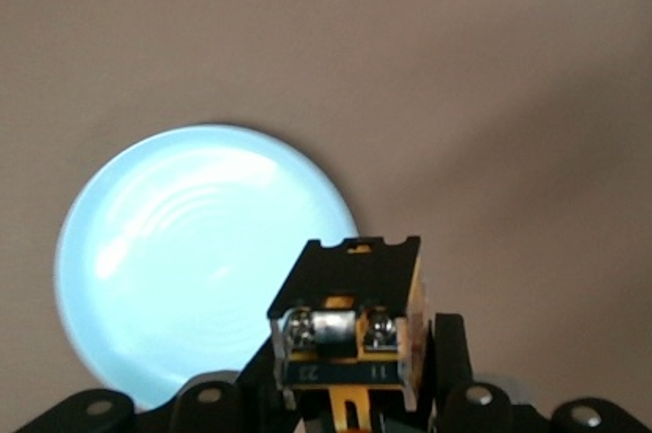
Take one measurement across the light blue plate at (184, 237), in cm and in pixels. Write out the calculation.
Physical size ≈ 18.1 cm
Opposite edges: (88, 364), (279, 141)
Apparent size = √((279 − 88)² + (364 − 141)²) = 294 px
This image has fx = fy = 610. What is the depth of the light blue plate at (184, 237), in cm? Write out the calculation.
Depth = focal length × physical size / apparent size = 610 × 18.1 / 294 = 37.6 cm
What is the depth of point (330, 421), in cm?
11.9
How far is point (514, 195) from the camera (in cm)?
40.2
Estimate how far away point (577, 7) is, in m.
0.398
